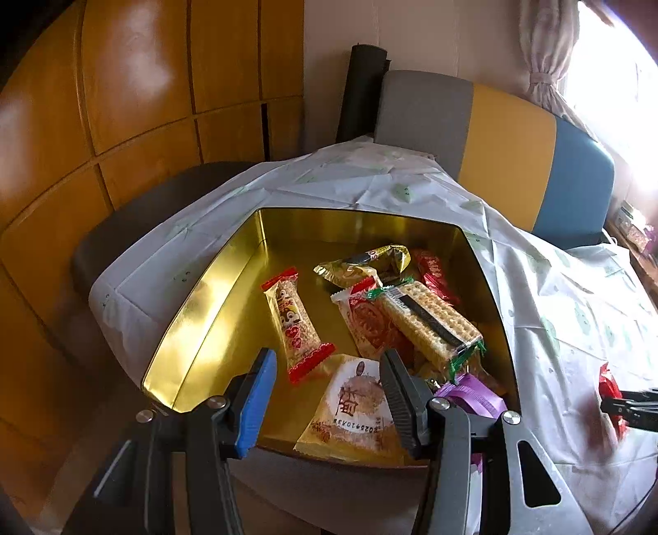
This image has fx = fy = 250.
Point [249, 308] is how far from the camera? Answer in cm. Round it. Write numbers in words. twenty-six centimetres
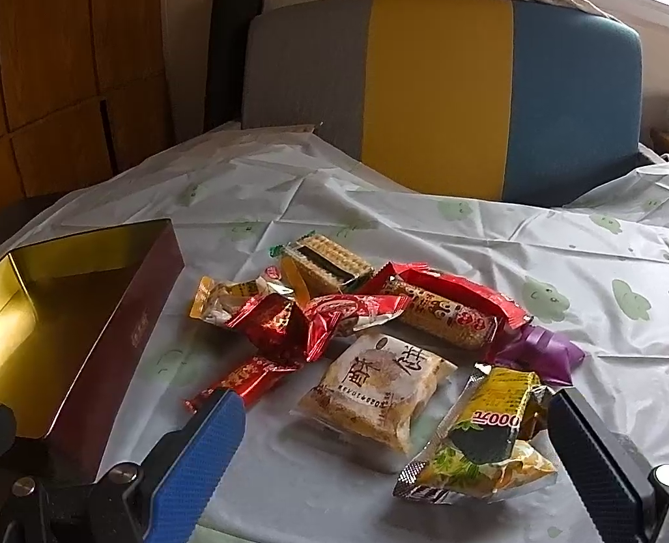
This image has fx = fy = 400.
Point [565, 305] is how far from the camera? Answer in cm. Round it. Write numbers in words. thirty-one centimetres
